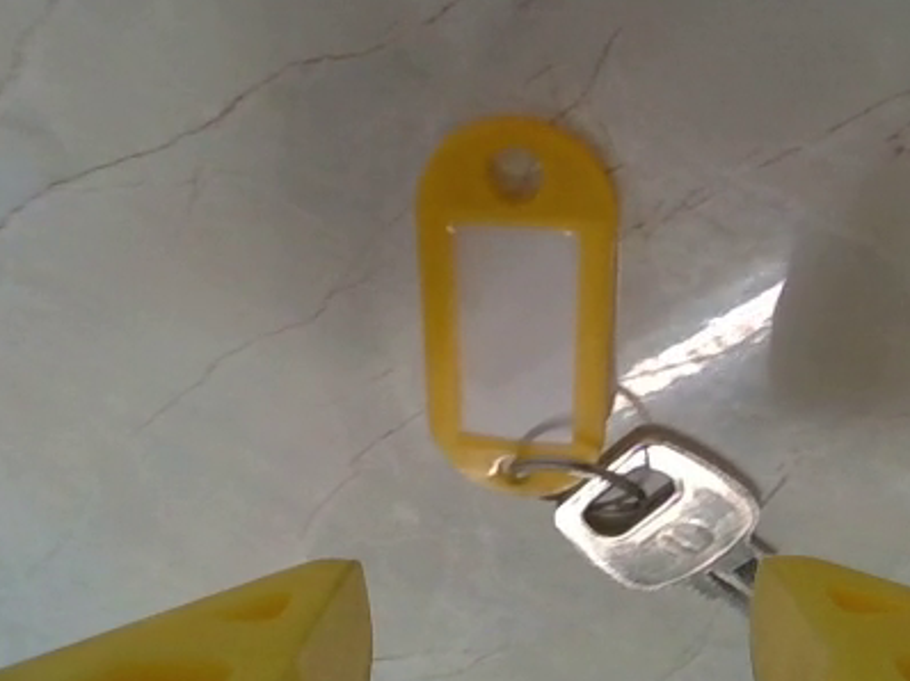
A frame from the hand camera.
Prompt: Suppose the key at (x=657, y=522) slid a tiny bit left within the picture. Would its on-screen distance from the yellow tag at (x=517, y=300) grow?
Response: no

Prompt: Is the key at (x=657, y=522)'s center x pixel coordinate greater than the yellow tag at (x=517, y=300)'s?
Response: yes

